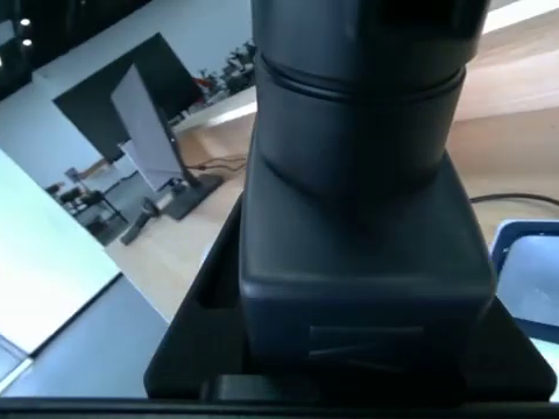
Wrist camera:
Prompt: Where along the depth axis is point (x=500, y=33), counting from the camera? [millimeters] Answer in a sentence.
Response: In camera coordinates, point (x=500, y=33) has a depth of 453 millimeters.

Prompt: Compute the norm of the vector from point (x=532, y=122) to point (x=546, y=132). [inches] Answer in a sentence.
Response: A straight line from point (x=532, y=122) to point (x=546, y=132) would be 1.3 inches long.

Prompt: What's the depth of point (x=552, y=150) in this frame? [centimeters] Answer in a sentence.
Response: Along the camera's viewing axis, point (x=552, y=150) is 40.7 centimeters out.

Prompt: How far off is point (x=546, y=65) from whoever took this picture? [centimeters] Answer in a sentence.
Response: Looking through the camera, point (x=546, y=65) is about 43.6 centimeters away.

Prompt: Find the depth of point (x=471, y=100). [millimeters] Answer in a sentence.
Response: Point (x=471, y=100) appears at a camera distance of 536 millimeters.

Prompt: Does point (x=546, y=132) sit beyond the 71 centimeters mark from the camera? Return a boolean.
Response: false

